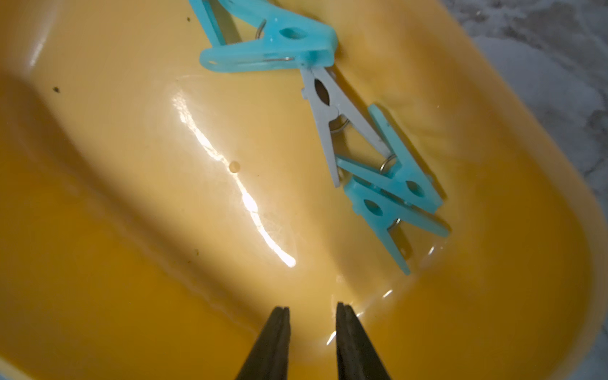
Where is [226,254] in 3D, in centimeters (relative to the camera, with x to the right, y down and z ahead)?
(-4.5, 3.5, 14.5)

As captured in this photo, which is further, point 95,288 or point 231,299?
point 231,299

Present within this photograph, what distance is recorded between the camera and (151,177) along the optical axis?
136mm

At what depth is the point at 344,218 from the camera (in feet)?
0.434

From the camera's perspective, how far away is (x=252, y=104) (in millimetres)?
120

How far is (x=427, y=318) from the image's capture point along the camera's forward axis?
0.409 ft

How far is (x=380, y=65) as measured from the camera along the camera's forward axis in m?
0.099

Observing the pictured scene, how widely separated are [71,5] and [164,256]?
0.122 metres

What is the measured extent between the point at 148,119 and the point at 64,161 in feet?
0.171

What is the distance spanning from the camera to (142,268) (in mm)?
135

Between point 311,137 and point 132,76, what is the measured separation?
9.3 centimetres

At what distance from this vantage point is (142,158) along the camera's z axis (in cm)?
13.3

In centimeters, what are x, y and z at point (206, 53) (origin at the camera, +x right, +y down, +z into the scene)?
(-4.3, -5.6, 10.6)

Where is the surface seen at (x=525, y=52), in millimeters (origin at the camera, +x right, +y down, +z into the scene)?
(103, -60, 106)

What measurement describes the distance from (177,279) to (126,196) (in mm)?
52

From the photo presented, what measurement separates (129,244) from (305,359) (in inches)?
4.67

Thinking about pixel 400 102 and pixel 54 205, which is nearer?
pixel 400 102

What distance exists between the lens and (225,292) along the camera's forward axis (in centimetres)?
15.0

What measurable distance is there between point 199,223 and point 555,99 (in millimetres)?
191

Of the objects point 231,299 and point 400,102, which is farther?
point 231,299

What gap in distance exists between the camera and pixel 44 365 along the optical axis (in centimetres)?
9.6
